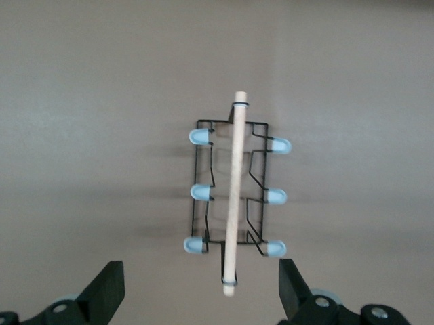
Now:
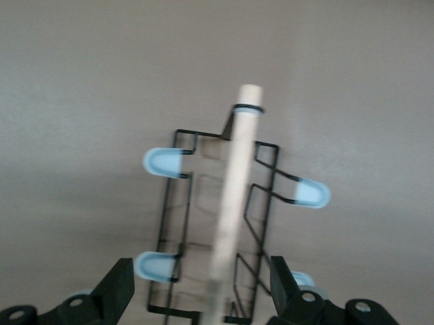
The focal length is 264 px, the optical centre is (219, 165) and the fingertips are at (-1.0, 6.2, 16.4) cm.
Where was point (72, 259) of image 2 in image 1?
[138, 213]
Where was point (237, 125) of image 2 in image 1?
[236, 115]
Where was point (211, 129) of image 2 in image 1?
[221, 117]
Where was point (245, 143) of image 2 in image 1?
[241, 127]
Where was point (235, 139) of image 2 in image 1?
[235, 125]
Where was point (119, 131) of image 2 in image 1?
[160, 125]
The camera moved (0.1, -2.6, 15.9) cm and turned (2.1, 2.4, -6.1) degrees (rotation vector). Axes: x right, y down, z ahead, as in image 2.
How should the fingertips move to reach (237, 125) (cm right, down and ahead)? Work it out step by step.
In image 1: (236, 115)
Lens distortion: small
Corrected for the turn = (236, 115) rotated by (-2.1, -2.4, 6.1) degrees = (230, 127)
Parallax in x = 230 - 237 = -7 px, too small to triangulate
Depth ≈ 16.4 cm
Right of the camera = (x - centre x) * depth / focal length = (237 - 219) * 16.4 / 264 = 1.1 cm
Down from the camera = (y - centre y) * depth / focal length = (125 - 165) * 16.4 / 264 = -2.5 cm
From the fingertips = (right, down, depth) - fingertips = (1.1, -2.5, 16.4) - (-1.0, 6.2, 16.4) = (2.1, -8.7, 0.0) cm
Between the fingers? no
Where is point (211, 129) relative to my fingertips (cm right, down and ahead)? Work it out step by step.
In image 1: (221, 117)
Lens distortion: small
Corrected for the turn = (221, 117) rotated by (-2.1, -2.4, 6.1) degrees = (215, 127)
Parallax in x = 215 - 211 = 4 px, too small to triangulate
Depth ≈ 33.3 cm
Right of the camera = (x - centre x) * depth / focal length = (211 - 219) * 33.3 / 264 = -1.0 cm
Down from the camera = (y - centre y) * depth / focal length = (129 - 165) * 33.3 / 264 = -4.5 cm
From the fingertips = (right, down, depth) - fingertips = (-1.0, -4.5, 33.3) - (-1.0, 6.2, 16.4) = (0.0, -10.7, 16.9) cm
Between the fingers? no
